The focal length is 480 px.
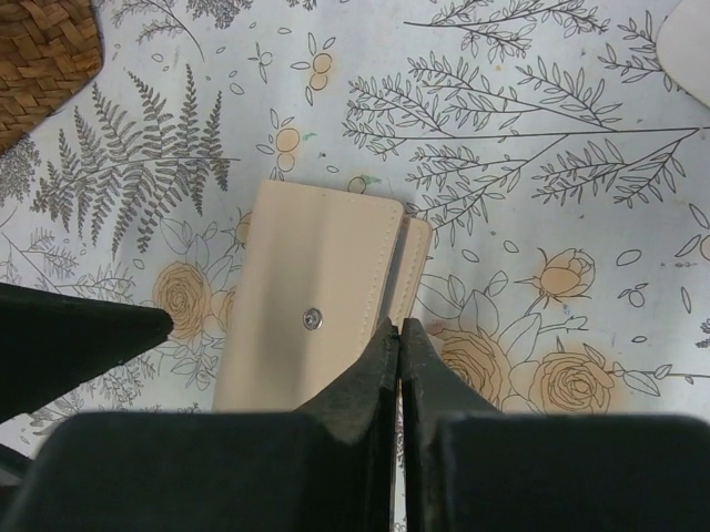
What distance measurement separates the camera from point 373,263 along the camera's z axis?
7.26 inches

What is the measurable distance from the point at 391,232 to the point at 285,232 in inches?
1.91

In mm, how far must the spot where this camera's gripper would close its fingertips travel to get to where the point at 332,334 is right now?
49

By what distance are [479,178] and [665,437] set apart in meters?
0.156

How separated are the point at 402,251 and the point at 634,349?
3.48 inches

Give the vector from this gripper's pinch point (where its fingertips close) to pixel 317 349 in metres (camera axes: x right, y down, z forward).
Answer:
(-0.029, 0.013, 0.045)

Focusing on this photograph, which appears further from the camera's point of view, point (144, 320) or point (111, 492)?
point (144, 320)

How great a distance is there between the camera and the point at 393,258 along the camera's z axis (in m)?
0.184

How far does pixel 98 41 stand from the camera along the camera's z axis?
28.1 centimetres

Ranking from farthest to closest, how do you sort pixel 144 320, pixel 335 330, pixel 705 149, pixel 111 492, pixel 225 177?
pixel 225 177 → pixel 144 320 → pixel 335 330 → pixel 705 149 → pixel 111 492

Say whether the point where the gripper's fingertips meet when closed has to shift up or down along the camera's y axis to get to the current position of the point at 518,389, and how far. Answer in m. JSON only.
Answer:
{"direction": "down", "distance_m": 0.025}

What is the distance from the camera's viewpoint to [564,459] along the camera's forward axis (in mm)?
30

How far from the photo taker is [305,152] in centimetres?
21.6

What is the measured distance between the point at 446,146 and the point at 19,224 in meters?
0.279

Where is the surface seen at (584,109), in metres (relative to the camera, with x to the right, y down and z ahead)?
(0.080, -0.055, 0.160)

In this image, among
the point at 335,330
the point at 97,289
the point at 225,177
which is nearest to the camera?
the point at 335,330

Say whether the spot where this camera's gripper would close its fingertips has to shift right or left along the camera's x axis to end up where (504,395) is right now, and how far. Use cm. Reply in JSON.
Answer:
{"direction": "right", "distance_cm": 4.0}

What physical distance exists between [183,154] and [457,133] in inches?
5.65

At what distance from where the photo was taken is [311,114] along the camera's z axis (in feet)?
0.705

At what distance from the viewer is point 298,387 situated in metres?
0.197

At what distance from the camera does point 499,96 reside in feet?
0.571

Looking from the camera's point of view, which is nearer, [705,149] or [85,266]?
[705,149]

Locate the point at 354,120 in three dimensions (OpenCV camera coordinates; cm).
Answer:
(0.0, -6.1, 20.4)

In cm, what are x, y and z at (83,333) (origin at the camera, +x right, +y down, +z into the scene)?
(-10.6, 2.7, 20.0)

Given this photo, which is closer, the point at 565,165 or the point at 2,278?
the point at 565,165

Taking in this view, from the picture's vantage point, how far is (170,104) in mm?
258

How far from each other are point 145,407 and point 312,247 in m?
0.137
